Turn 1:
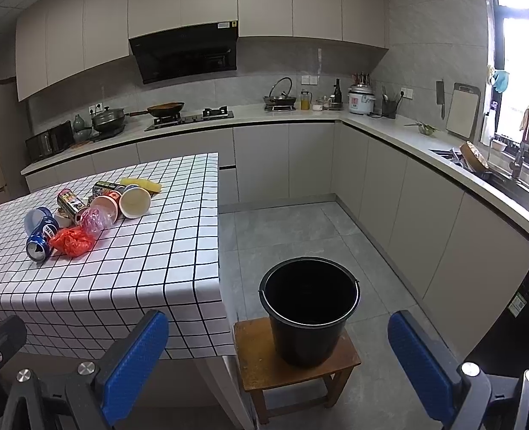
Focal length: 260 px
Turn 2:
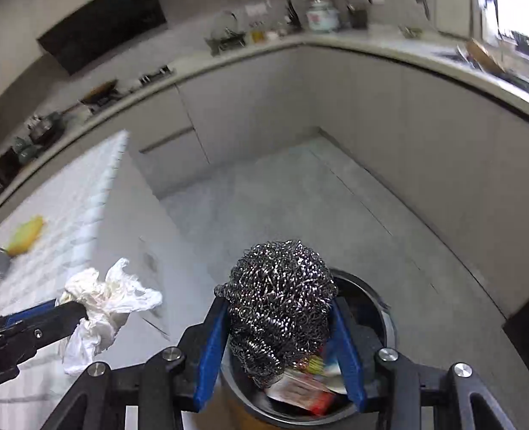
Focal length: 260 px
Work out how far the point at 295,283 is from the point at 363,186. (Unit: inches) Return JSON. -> {"estimate_in": 56.5}
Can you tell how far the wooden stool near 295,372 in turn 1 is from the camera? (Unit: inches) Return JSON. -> {"estimate_in": 24.7}
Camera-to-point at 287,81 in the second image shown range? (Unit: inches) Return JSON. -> {"estimate_in": 62.6}
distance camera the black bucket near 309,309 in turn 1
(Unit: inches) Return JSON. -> {"estimate_in": 29.0}
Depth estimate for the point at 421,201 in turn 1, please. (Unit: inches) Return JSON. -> {"estimate_in": 45.1}
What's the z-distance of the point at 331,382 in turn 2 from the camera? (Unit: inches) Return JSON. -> {"estimate_in": 13.5}
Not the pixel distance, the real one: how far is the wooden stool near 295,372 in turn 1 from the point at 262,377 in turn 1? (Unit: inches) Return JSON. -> {"estimate_in": 3.7}
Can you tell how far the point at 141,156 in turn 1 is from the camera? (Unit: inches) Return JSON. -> {"estimate_in": 73.3}
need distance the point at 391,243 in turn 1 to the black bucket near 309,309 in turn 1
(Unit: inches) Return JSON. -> {"estimate_in": 39.3}
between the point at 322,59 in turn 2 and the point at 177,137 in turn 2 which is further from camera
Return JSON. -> {"estimate": "point at 177,137 in turn 2"}
